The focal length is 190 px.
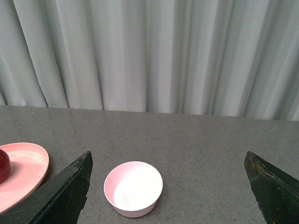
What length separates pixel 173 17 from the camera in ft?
1.836

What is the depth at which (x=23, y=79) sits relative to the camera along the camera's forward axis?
0.695 meters

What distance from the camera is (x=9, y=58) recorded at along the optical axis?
2.129 ft

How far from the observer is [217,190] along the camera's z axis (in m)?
0.422

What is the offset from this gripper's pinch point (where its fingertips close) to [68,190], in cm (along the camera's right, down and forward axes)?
(-4.1, 0.9, -2.5)

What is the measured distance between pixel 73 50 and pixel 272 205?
2.183 feet

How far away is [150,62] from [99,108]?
273 mm

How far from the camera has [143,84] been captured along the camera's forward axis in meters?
0.684

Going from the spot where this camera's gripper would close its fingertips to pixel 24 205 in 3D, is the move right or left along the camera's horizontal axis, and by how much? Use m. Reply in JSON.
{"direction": "left", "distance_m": 0.051}

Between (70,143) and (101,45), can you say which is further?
(101,45)

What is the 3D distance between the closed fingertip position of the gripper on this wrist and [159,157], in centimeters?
42.6

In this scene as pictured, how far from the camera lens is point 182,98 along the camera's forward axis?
735 mm

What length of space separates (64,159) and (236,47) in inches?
25.06

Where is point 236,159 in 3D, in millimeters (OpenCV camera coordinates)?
(237, 122, 507)

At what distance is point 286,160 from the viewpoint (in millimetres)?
503

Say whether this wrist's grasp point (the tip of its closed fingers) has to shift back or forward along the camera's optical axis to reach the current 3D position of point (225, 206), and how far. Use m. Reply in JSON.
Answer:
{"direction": "forward", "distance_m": 0.287}

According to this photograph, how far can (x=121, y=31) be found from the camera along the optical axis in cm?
58.3

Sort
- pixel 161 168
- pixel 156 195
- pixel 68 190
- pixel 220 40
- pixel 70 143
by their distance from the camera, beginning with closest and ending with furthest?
pixel 68 190
pixel 156 195
pixel 161 168
pixel 70 143
pixel 220 40

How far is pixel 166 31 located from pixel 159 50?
0.062m

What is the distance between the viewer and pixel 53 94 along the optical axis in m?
0.721

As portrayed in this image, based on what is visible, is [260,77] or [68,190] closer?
[68,190]

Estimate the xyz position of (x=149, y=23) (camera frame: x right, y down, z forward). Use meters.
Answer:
(-0.002, -0.293, 0.594)

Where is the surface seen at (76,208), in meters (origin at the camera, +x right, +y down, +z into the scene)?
(-0.033, 0.043, 0.083)

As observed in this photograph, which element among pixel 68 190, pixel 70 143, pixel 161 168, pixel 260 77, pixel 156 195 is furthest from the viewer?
pixel 260 77

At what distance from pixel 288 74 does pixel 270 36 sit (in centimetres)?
14.1

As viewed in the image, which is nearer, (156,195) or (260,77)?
(156,195)

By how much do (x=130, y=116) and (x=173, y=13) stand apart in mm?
376
